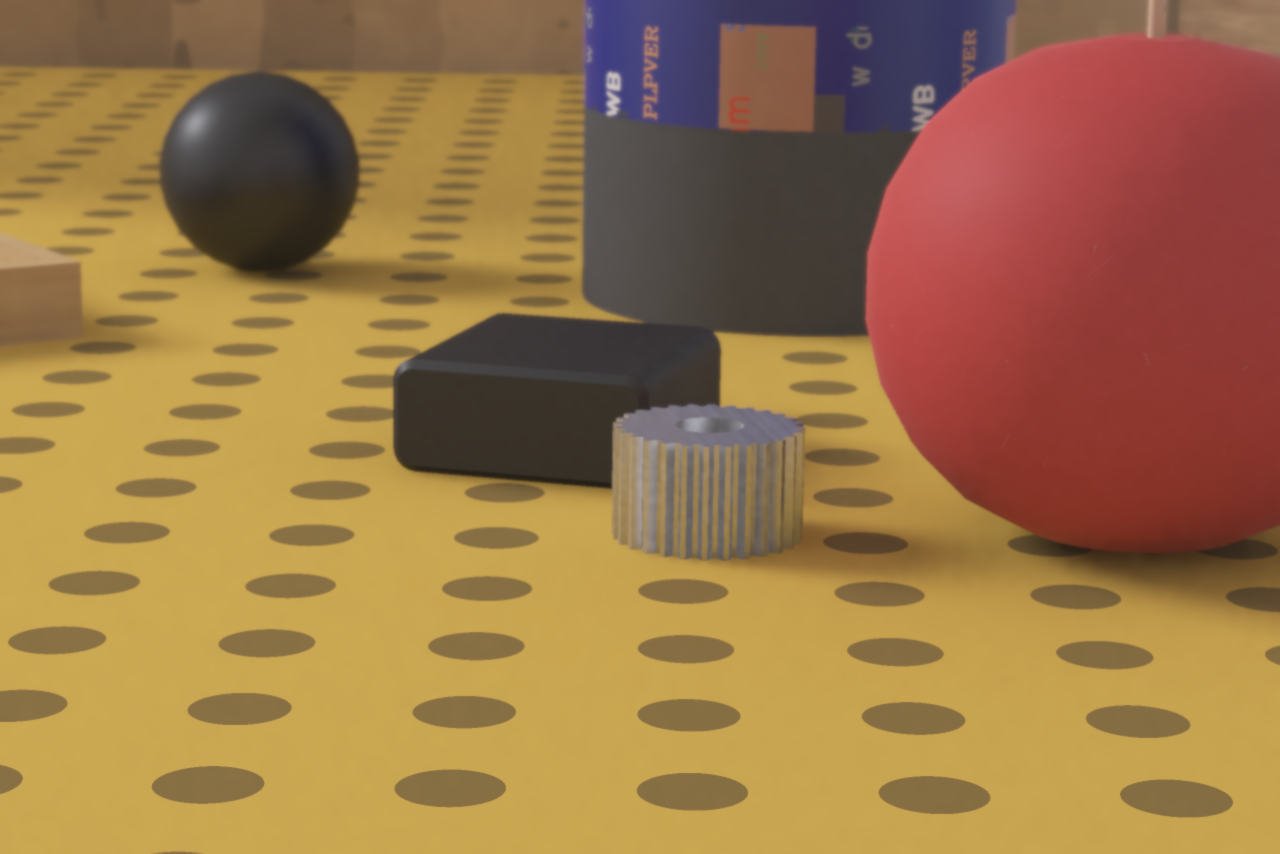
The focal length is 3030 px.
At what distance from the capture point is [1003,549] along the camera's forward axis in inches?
17.26

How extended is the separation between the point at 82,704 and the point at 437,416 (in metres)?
0.12

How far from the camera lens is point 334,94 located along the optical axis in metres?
0.97

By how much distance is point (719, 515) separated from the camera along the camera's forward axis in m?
0.43

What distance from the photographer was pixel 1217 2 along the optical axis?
4.89 m

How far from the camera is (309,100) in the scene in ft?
2.10

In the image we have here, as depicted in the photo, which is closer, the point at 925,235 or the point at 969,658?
the point at 969,658

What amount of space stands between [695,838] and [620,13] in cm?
30.2

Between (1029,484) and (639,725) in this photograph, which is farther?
(1029,484)

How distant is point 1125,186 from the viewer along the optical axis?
0.40 meters

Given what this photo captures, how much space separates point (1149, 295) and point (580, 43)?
653mm

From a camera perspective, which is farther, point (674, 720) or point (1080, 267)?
point (1080, 267)

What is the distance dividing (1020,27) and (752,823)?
73.9cm

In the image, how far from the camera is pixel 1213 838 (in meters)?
0.32

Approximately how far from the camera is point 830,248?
588mm

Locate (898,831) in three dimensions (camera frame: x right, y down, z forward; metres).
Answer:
(0.028, 0.043, 0.325)

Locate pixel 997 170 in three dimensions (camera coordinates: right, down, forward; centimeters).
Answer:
(4.8, -3.5, 41.0)
